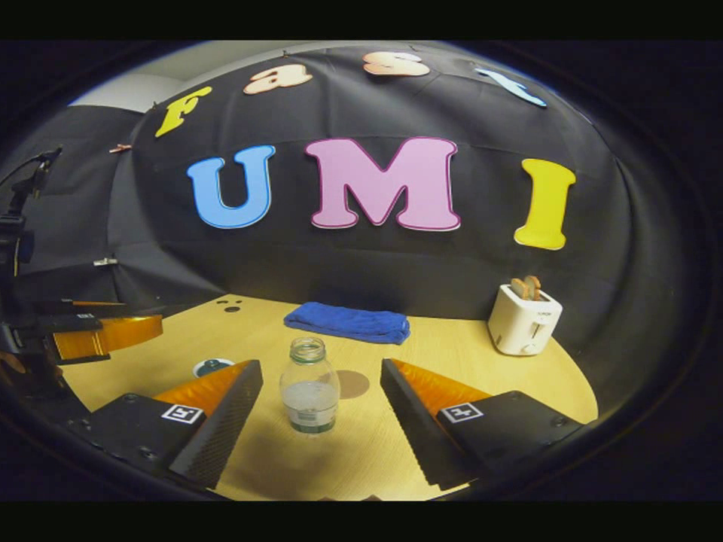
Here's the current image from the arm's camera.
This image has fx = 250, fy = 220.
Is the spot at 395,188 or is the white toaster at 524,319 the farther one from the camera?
The spot at 395,188
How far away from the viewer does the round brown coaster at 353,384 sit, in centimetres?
42.8 cm
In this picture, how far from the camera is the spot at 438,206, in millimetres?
596 mm
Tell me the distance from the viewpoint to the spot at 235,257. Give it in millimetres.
752 mm
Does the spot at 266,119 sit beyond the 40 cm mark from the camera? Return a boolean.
True
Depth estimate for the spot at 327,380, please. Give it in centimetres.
22.2 cm
